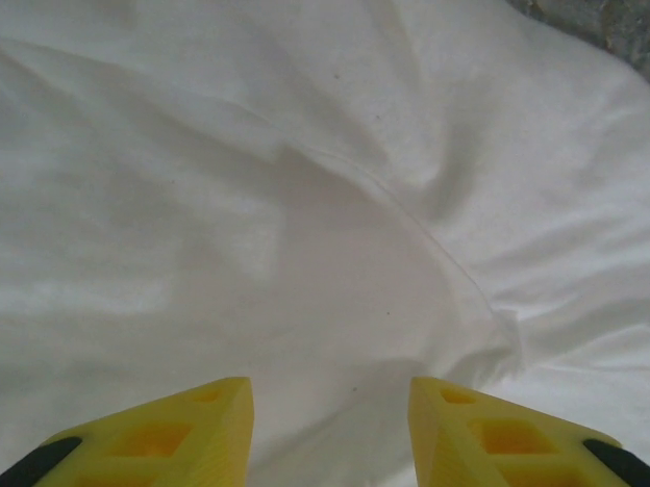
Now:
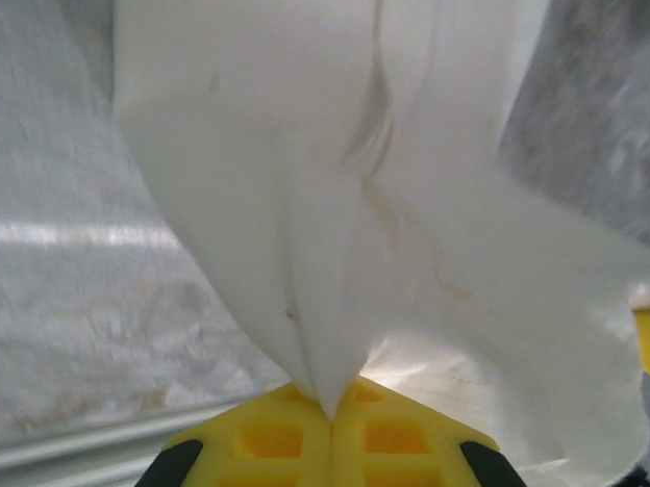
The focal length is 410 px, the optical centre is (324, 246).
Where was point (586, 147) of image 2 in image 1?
out of view
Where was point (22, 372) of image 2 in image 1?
out of view
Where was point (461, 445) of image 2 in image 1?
on the gripper
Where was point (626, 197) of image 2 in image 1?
out of view
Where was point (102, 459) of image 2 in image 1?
out of view
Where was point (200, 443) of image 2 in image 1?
on the gripper
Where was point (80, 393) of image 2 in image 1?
out of view
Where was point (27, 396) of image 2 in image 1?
out of view
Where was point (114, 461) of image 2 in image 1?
out of view
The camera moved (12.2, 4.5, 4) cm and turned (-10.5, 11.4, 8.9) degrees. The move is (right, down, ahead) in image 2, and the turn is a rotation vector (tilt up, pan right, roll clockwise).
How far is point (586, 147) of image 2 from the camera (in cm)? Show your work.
Match in image 1: out of view, so can't triangulate
Depth by eye ≈ 33.1 cm
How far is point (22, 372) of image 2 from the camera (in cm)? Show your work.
Match in image 1: out of view, so can't triangulate
Depth by eye ≈ 18.4 cm
